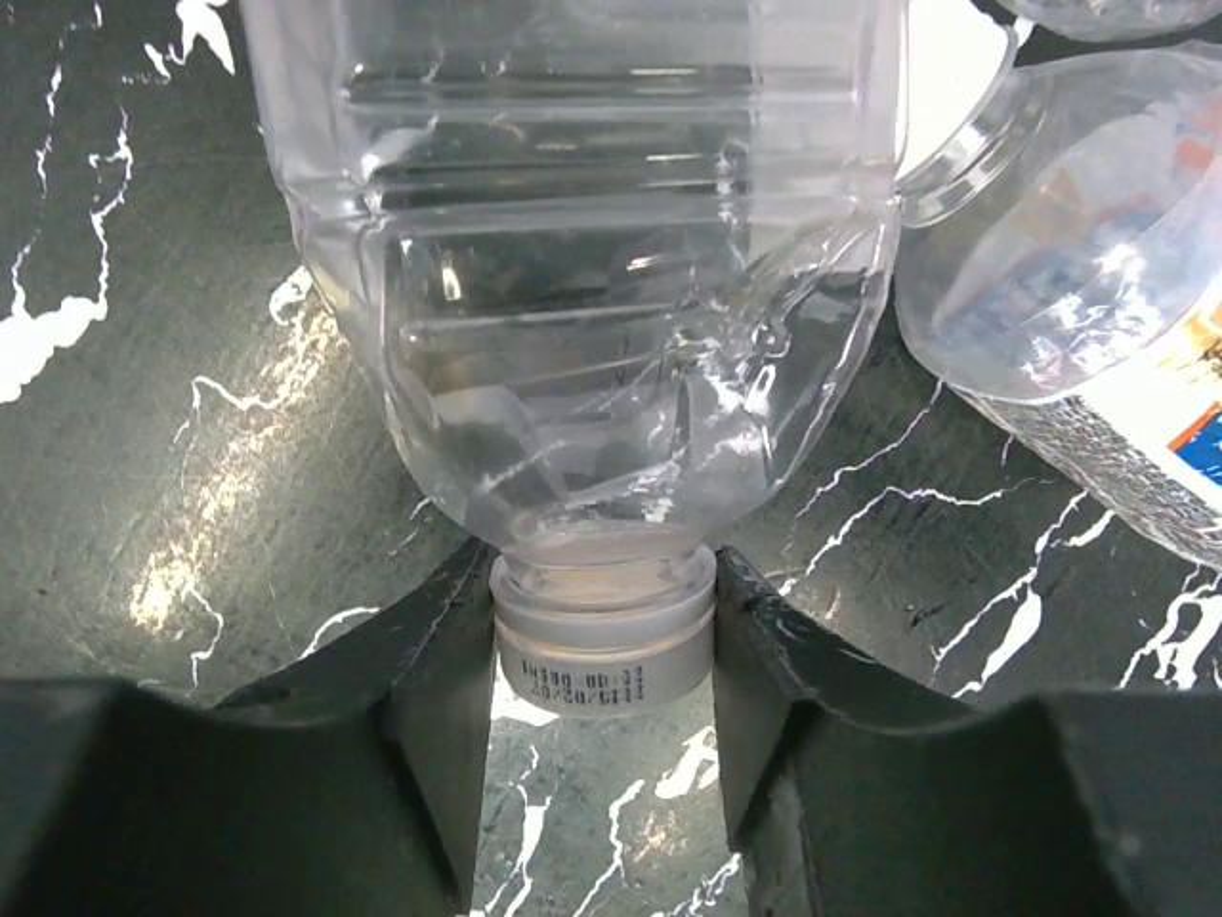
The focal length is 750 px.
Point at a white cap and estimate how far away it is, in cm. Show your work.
Pixel: (621, 660)
Edge pixels: (498, 641), (712, 628)
Span in the image = sqrt((712 - 498)**2 + (641 - 628)**2) = 214 px
Physical span ~ 3.6 cm
Depth = focal length * physical span / span in the image = 750 * 3.6 / 214 = 12.6 cm
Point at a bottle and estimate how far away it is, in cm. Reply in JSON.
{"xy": [1058, 272], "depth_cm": 11.8}
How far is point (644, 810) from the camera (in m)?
0.20
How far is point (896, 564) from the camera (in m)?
0.19
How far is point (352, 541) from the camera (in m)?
0.17
